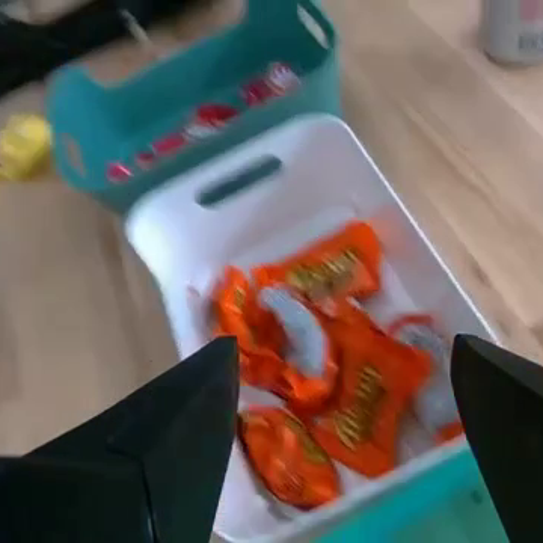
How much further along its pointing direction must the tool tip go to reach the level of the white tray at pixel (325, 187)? 0.224 m from the fingertips.
